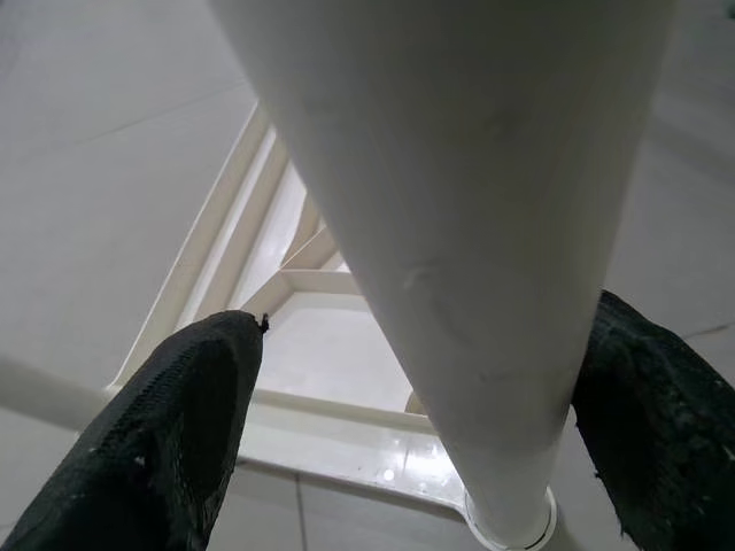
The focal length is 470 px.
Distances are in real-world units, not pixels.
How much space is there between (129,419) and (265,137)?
543mm

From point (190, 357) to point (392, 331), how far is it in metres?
0.032

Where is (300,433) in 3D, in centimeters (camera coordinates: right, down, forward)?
(-5.3, 12.0, 35.6)

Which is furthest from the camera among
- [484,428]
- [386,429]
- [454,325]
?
[386,429]

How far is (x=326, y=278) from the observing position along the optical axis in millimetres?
416

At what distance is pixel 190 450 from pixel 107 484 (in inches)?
0.50

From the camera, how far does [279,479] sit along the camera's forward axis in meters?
0.370

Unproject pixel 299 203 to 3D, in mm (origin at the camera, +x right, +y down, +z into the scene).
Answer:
(-74, -75, 485)

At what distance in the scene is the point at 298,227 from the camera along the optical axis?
0.464 metres

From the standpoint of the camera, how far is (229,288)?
443mm

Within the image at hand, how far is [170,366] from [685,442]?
0.072 meters

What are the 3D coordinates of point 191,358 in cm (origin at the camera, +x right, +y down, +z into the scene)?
(-2.8, 1.3, 7.3)

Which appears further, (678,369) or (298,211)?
(298,211)

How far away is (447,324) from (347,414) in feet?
1.019

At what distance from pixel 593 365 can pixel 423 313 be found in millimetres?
36

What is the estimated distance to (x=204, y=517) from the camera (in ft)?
0.235

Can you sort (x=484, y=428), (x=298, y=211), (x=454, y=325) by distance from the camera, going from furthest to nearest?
(x=298, y=211)
(x=484, y=428)
(x=454, y=325)

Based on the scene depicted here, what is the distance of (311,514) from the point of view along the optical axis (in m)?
0.351

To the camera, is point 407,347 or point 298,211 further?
point 298,211

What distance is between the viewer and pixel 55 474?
0.058 meters

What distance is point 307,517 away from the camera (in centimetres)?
35.1

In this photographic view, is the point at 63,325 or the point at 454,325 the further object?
the point at 63,325

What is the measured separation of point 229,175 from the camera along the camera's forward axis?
1.741 ft
